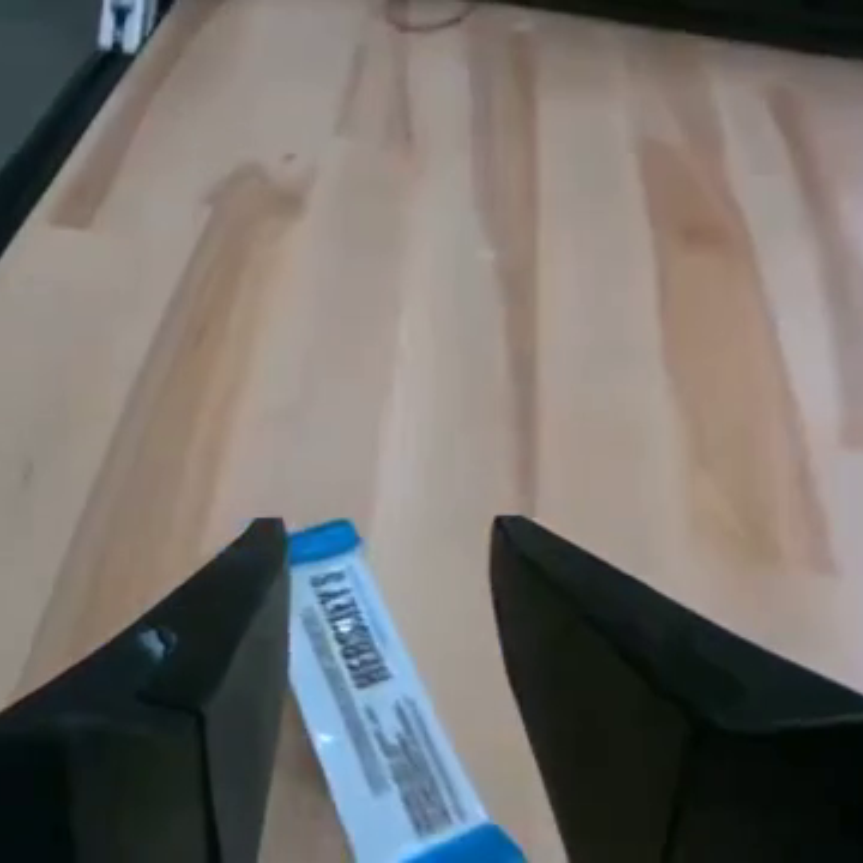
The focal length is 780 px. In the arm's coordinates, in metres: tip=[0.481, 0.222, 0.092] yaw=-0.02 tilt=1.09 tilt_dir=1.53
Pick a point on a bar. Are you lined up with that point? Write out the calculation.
Bar: pixel (377, 717)
Going straight down, the gripper lands at: (369, 755)
Gap right in the image ≈ 0.002 m
Gap up in the image ≈ 0.009 m
Image right, in the arm's axes = (cos(yaw), sin(yaw)) = (cos(-0.02), sin(-0.02)) = (1.000, -0.020)
Image up, in the arm's axes = (-sin(yaw), cos(yaw)) = (0.020, 1.000)
Move = gap right · image right + gap up · image up = 0.002 · (1.000, -0.020) + 0.009 · (0.020, 1.000) = (0.002, 0.009) m
Target = tip + move = (0.481, 0.222) + (0.002, 0.009) = (0.483, 0.231) m
Length of the move = √(0.002² + 0.009²) = 0.009 m
Lined up (within 0.02 m)? 0.009 < 0.02, so yes
